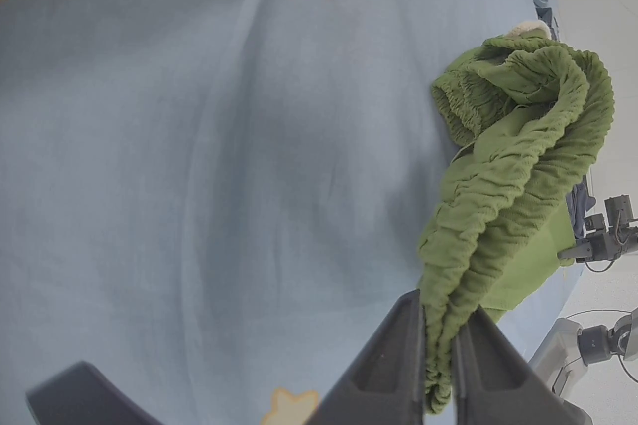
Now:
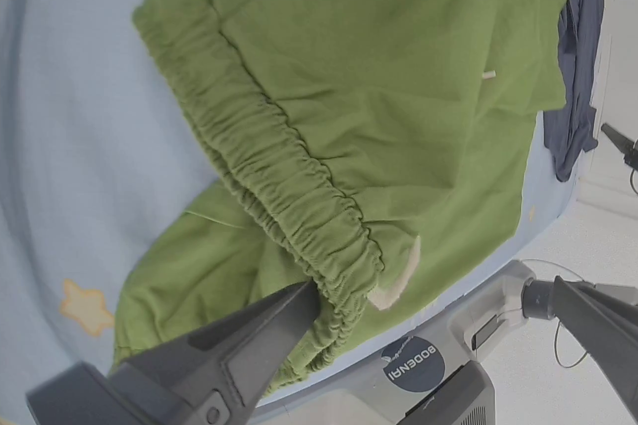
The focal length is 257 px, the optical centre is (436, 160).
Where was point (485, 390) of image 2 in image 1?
[587, 420]
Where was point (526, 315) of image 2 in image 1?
[586, 363]
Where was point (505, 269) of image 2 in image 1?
[557, 326]
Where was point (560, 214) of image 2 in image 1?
[582, 271]
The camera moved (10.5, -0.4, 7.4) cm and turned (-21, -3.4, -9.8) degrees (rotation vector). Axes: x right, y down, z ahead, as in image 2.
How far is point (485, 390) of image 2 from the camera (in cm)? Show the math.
In image 1: (587, 420)
Lens distortion: too large to triangulate
Depth: about 25.2 cm
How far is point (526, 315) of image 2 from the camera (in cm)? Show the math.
In image 1: (586, 363)
Lens distortion: too large to triangulate
Depth: about 46.9 cm
